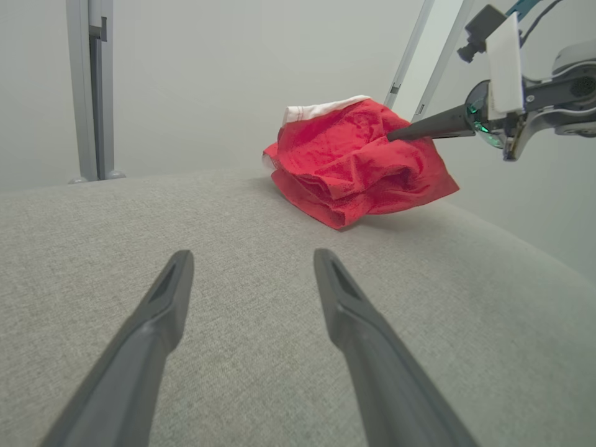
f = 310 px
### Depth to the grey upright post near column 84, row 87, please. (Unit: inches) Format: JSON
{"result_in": 17.6}

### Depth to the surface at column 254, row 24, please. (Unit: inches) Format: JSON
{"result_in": 24.3}

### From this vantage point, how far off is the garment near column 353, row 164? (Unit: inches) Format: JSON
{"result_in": 12.3}

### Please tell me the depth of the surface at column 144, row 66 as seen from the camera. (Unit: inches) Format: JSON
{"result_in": 19.9}

